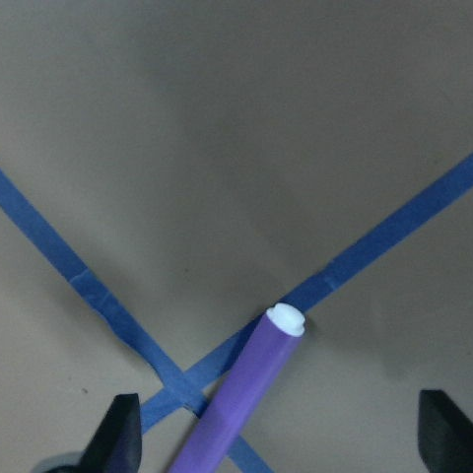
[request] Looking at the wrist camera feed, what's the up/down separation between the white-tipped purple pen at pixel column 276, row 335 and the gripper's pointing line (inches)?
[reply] 0.9 inches up
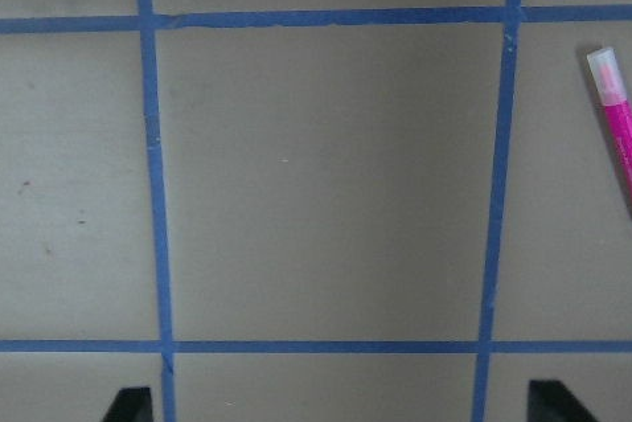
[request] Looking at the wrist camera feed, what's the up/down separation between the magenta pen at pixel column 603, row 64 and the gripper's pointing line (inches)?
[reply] 4.1 inches up
